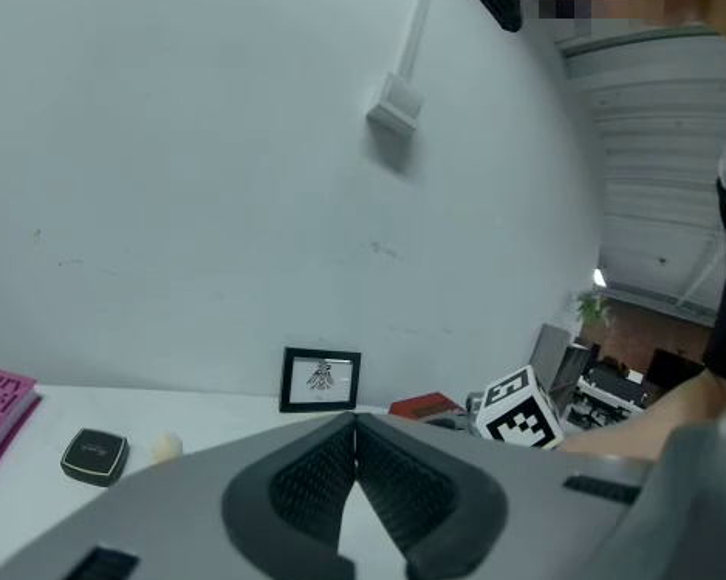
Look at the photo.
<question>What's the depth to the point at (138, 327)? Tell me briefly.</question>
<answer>0.263 m, roughly.</answer>
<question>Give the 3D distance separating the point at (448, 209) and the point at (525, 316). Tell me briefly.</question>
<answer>Roughly 0.589 m.</answer>
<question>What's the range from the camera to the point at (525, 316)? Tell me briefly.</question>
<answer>About 0.798 m.</answer>
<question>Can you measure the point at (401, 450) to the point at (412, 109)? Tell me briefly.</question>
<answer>The distance is about 0.483 m.</answer>
